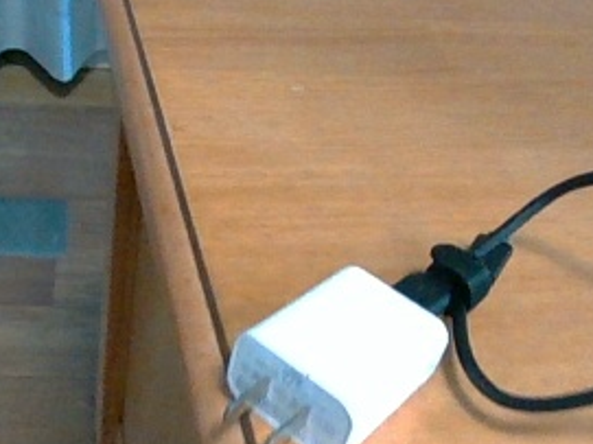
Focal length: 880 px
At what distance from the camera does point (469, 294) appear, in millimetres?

It's roughly 277 millimetres from the lens.

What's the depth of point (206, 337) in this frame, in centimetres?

It's about 26.2 centimetres away.

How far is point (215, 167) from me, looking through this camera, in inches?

Roughly 13.3 inches.

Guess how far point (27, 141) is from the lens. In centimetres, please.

Approximately 130.5 centimetres.

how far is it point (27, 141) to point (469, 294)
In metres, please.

roughly 1.136 metres

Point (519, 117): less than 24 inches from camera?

yes

